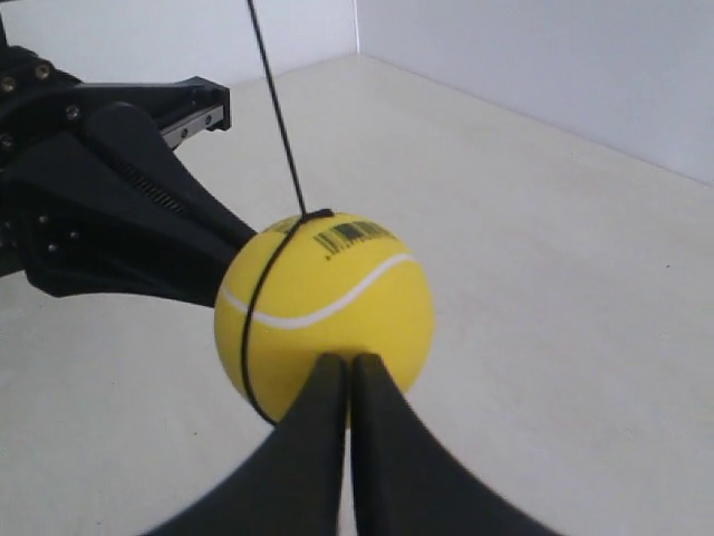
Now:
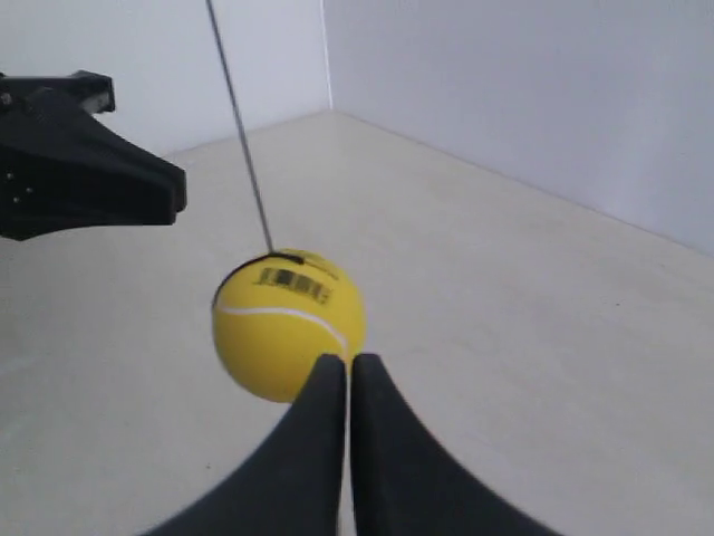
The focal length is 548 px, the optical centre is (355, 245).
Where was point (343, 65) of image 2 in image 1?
[370, 2]
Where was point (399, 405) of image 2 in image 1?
on the gripper
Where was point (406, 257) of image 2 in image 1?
[429, 211]
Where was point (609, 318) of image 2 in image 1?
[659, 284]
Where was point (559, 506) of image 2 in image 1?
[590, 499]
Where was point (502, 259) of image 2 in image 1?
[537, 215]
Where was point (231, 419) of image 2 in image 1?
[224, 382]
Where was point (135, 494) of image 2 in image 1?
[114, 460]
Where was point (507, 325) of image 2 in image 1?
[539, 288]
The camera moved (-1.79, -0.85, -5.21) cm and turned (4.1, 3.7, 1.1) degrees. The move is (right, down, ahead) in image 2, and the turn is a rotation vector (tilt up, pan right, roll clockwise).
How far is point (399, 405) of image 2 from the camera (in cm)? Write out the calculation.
Match in image 1: it moves with the camera, so can't triangulate
Depth ≈ 9.3 cm
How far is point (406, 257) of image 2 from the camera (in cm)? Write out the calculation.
Match in image 1: (429, 211)
Lens distortion: small
Corrected for the turn = (429, 211) rotated by (-4.1, -3.7, -1.1) degrees = (393, 249)
Shift in x = 393 - 406 = -13 px
Pixels from centre = 393 - 355 = 38 px
Depth = (focal length × move right - pixels from centre × move ahead) / shift = (548 × (-1.79) - 38 × (-5.21)) / (-13) = (-980.92 - (-197.98)) / (-13) = -782.94 / (-13) = 60.2 cm
